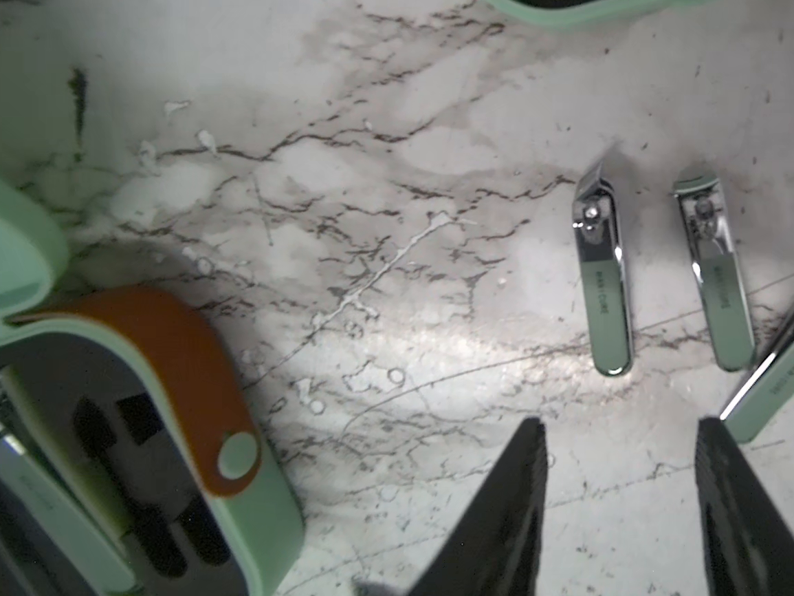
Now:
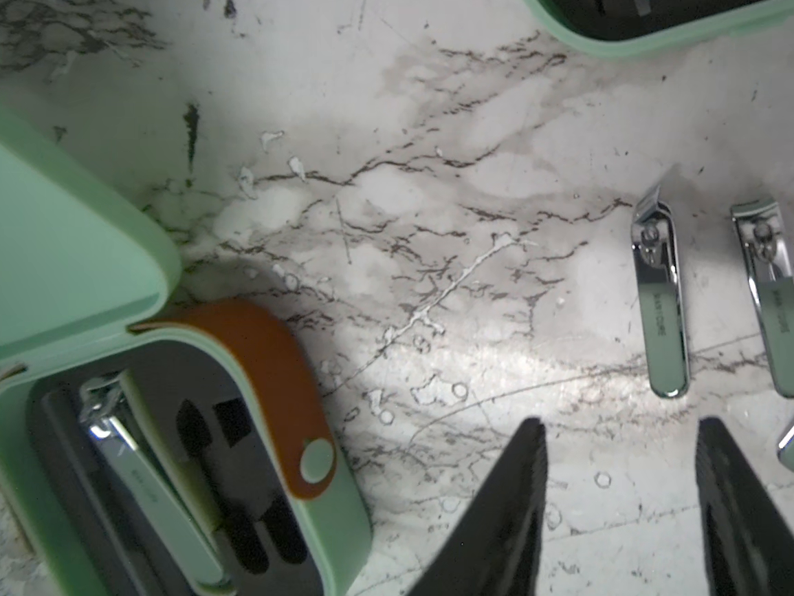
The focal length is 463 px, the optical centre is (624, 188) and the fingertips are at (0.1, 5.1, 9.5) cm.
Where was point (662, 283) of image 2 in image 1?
[605, 261]
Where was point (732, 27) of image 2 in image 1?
out of view
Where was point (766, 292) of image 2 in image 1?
[707, 269]
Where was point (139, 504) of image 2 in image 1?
[31, 512]
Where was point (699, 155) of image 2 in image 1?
[642, 131]
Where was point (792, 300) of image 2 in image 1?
[733, 276]
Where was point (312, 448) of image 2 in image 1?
[232, 442]
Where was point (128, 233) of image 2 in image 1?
[2, 216]
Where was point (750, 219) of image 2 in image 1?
[692, 195]
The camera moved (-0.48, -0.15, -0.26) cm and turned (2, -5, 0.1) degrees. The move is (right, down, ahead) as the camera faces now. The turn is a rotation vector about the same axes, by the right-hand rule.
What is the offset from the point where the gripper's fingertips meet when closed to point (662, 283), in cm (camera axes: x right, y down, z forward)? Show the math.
Same point in image 1: (605, 261)
Lens distortion: small
Without the rotation = (605, 261) rotated by (-2, 5, -0.1) degrees = (646, 278)
Parallax in x = 646 - 662 = -16 px
Pixels from centre = 646 - 624 = 22 px
Depth = (focal length * move right - pixels from centre * move ahead) / parallax = (463 * (-0.48) - 22 * (-0.26)) / (-16) = (-222.24 - (-5.72)) / (-16) = -216.52 / (-16) = 13.5 cm
Right of the camera: about 1.1 cm
Down from the camera: about 2.6 cm
From the fingertips = (right, down, depth) - fingertips = (1.1, 2.6, 13.5) - (0.1, 5.1, 9.5) = (1.0, -2.5, 4.0) cm
Between the fingers? no
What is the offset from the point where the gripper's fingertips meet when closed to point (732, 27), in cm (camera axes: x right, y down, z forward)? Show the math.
Same point in image 1: out of view, so can't triangulate
Depth: about 10.7 cm
Right of the camera: about 2.5 cm
Down from the camera: about -3.5 cm
From the fingertips = (right, down, depth) - fingertips = (2.5, -3.5, 10.7) - (0.1, 5.1, 9.5) = (2.4, -8.6, 1.2) cm
Between the fingers? no
